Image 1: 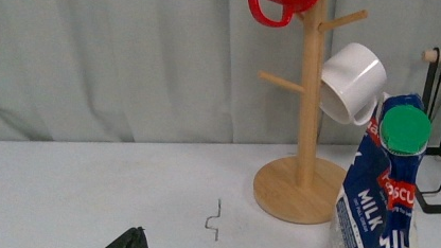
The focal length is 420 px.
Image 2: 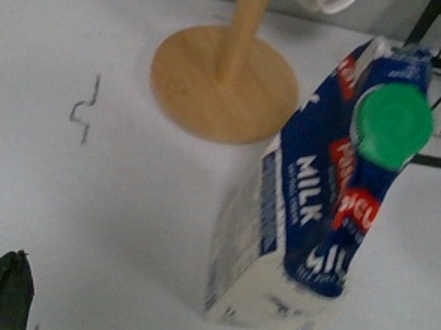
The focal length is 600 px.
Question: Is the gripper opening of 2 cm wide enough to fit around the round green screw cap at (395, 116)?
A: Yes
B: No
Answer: B

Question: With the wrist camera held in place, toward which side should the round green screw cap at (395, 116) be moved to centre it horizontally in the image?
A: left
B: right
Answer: A

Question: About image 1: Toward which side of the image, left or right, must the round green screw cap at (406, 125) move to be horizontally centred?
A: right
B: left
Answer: B

